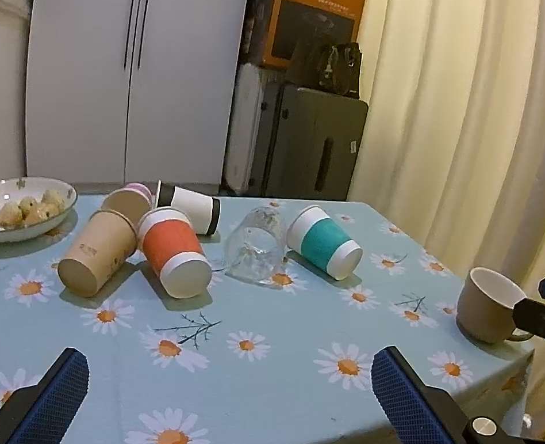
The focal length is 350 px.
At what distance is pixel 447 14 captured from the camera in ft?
3.33

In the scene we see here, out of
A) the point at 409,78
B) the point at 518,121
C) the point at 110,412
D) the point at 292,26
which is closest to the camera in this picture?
the point at 110,412

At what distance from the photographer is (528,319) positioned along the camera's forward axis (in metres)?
0.17

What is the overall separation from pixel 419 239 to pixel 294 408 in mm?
1125

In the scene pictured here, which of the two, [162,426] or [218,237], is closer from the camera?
[162,426]

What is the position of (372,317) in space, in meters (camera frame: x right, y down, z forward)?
(0.124, 0.113, 0.413)

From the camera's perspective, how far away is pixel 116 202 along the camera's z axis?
434 millimetres

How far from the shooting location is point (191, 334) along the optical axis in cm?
32.6

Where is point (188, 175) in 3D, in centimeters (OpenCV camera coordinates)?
(-42.8, -24.5, 179.3)

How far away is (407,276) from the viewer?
20.91 inches

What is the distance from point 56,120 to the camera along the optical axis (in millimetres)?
1399

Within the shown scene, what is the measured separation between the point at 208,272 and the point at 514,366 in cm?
42.4

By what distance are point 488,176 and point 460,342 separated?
2.550 feet

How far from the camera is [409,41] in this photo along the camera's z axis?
1216mm

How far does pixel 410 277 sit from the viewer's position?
52.9 centimetres

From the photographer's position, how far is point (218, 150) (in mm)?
1796

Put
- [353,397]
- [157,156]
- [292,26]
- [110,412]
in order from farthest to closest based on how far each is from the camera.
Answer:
[157,156]
[292,26]
[353,397]
[110,412]

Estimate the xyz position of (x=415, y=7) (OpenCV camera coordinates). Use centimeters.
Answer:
(59.2, -86.3, 115.5)

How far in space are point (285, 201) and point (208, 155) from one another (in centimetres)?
116.5

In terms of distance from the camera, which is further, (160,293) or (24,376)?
(160,293)

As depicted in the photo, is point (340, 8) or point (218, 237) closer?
point (218, 237)

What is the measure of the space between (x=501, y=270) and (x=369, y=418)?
2.731 feet

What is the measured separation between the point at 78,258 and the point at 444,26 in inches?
52.45
